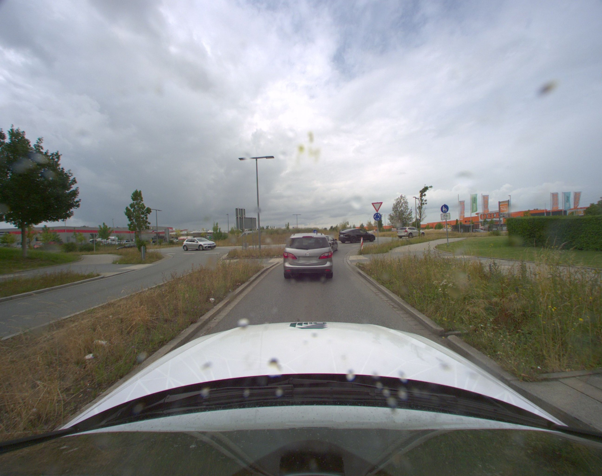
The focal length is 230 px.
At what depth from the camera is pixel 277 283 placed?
7318 mm

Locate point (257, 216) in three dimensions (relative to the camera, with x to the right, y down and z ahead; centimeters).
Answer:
(-343, -141, 1619)

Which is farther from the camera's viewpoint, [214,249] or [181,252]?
[214,249]

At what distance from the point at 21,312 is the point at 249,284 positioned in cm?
540

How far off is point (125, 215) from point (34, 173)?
776cm

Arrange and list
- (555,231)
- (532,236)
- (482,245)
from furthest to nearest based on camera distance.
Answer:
(482,245)
(532,236)
(555,231)

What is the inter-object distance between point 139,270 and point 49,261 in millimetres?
8823

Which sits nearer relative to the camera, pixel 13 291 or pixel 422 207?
pixel 13 291

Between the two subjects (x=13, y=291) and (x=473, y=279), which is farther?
(x=13, y=291)

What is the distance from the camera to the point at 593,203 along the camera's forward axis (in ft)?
110

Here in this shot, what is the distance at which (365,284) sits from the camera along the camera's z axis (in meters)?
6.81

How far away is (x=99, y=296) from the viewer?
6.42 meters

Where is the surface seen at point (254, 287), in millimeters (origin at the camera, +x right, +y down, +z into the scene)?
(-1458, 1460, 6513)

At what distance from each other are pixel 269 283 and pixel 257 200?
10.3 meters

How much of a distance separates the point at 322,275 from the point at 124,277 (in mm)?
9093

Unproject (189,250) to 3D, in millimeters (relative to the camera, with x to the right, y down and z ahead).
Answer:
(-13636, 1621, 26536)

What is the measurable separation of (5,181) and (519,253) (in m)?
26.5

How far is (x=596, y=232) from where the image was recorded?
30.1 feet

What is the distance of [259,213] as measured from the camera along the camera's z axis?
1637 centimetres

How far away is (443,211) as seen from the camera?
51.2 ft

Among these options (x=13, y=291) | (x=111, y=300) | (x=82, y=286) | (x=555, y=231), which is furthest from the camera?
(x=555, y=231)

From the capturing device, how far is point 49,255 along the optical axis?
1758cm

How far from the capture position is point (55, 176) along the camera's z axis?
14.7 metres
